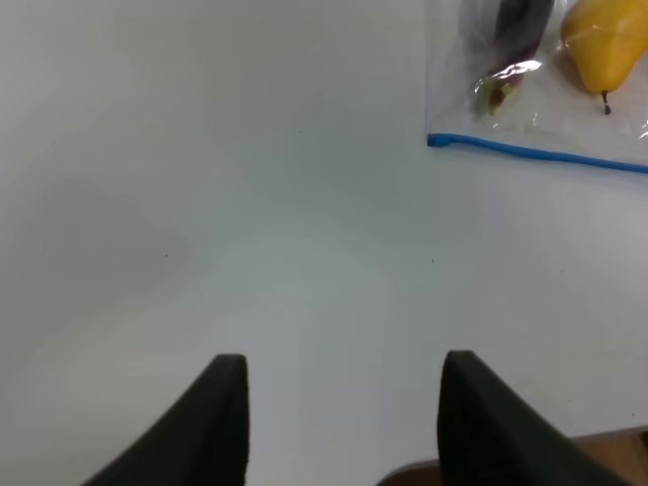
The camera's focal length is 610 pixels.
> What's the approach distance from the fingertips to the blue strip?
approximately 33.4 cm
> Which direction and how far sideways to align the fingertips with the blue strip?
right by 7.5 cm
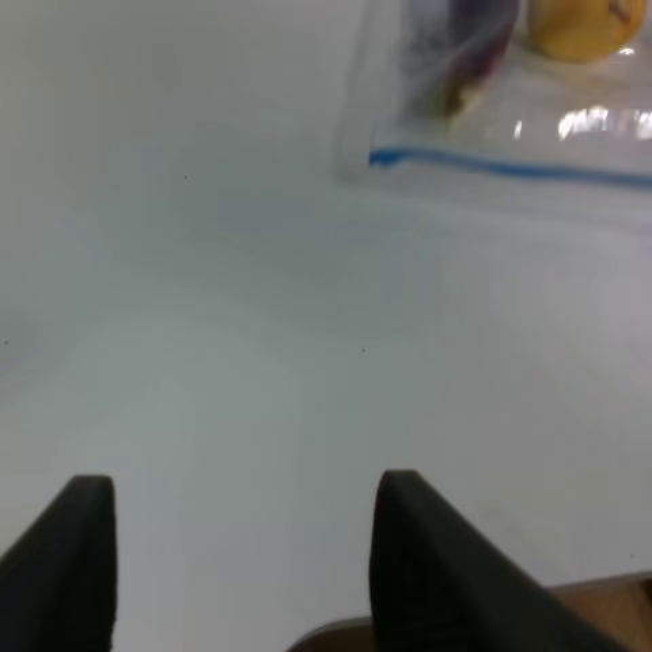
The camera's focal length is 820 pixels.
> What's the approach distance from the fingertips to the blue strip?
approximately 36.3 cm
> Which direction and how far sideways to align the fingertips with the blue strip?
right by 9.0 cm
